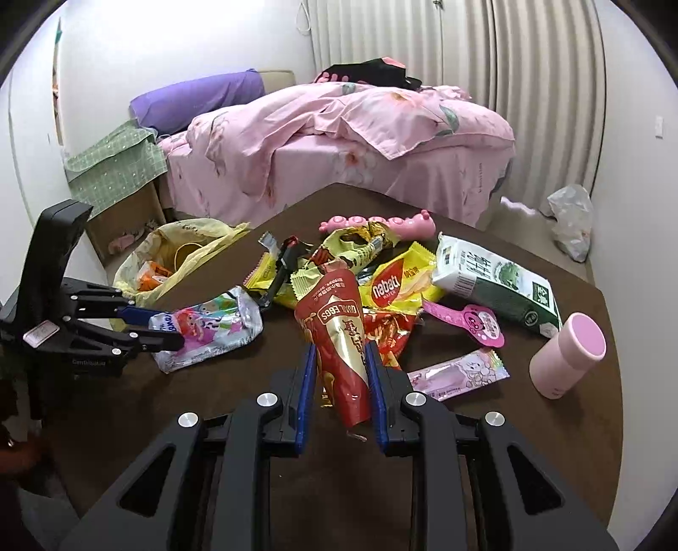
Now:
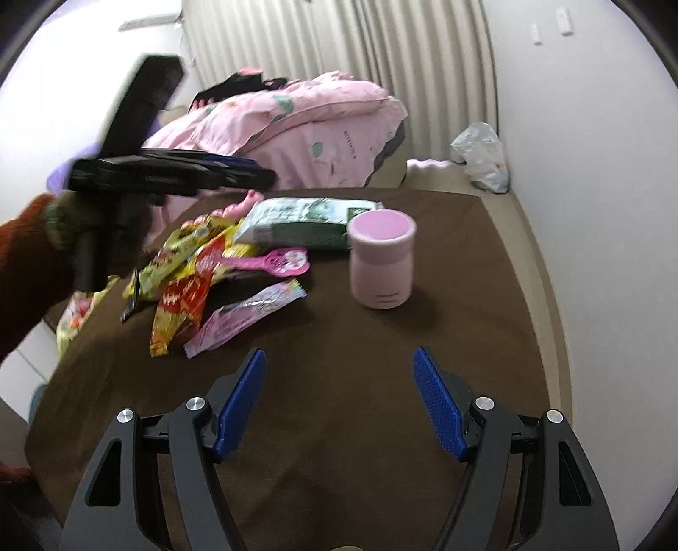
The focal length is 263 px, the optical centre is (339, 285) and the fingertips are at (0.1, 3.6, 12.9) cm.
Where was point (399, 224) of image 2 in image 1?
[598, 337]
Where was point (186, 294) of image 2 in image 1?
[386, 337]
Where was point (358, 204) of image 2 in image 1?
[539, 280]
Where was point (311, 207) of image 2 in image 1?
[504, 268]
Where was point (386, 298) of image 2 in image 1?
[557, 392]
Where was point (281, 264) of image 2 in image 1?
[480, 328]
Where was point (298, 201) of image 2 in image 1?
[491, 255]
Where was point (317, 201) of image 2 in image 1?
[509, 264]
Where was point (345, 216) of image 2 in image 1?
[531, 291]
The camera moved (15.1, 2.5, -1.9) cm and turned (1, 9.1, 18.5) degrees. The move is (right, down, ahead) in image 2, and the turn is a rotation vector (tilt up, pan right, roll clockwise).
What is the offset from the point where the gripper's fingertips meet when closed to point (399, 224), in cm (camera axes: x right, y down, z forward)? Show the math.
Match in image 1: (598, 337)
Lens distortion: too large to triangulate
Estimated depth ≈ 18.5 cm
Right of the camera ≈ 4.4 cm
Down from the camera ≈ -4.4 cm
Offset = (right, down, depth) - fingertips = (4.4, -4.4, 18.5) - (0.1, 3.6, 12.9) = (4.3, -8.0, 5.6) cm
Would the fingertips close on that exact spot? no
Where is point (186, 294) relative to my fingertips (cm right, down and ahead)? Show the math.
Match in image 1: (386, 337)
Lens distortion: too large to triangulate
Estimated depth ≈ 20.7 cm
Right of the camera ≈ -13.7 cm
Down from the camera ≈ 0.8 cm
Offset = (right, down, depth) - fingertips = (-13.7, 0.8, 20.7) - (0.1, 3.6, 12.9) = (-13.8, -2.8, 7.8) cm
Would the fingertips close on that exact spot? no
